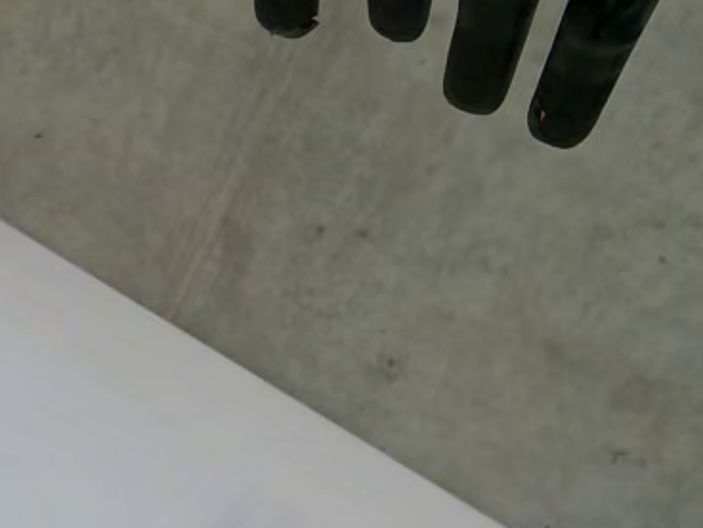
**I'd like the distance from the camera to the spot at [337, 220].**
About 68.4 centimeters

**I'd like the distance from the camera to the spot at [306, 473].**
About 59.4 centimeters

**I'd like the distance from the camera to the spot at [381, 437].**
About 69.4 centimeters

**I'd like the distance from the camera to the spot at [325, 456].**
About 63.4 centimeters

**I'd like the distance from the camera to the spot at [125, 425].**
About 52.6 centimeters

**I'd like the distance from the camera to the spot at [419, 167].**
About 66.2 centimeters

